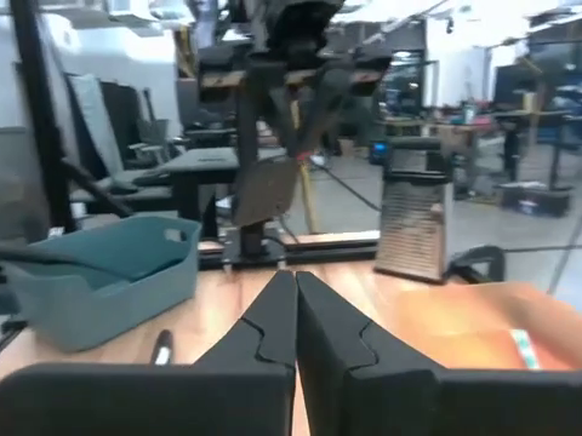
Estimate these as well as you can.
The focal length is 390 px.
Q1. What depth does the camera see the spot at (106, 116) at? Use a full sentence.
A1. The spot at (106, 116) has a depth from the camera of 16.8ft.

Q2. Which would the camera see as farther away: the spot at (72, 67) or the spot at (369, 304)? Use a full sentence.
A2. Between the spot at (72, 67) and the spot at (369, 304), the more distant from the lens is the spot at (72, 67).

Q3. I want to know how far the spot at (335, 385) is from the camera. Use a full sentence.
A3. The distance between the lens and the spot at (335, 385) is 0.2ft.

Q4. Which is nearer in depth, the spot at (489, 122) or the spot at (439, 62)? Use a full sentence.
A4. Between the spot at (439, 62) and the spot at (489, 122), the nearer to the camera turns out to be the spot at (489, 122).

Q5. Report the depth value at the spot at (428, 95). Use a full sentence.
A5. The distance from the camera to the spot at (428, 95) is 19.8ft.

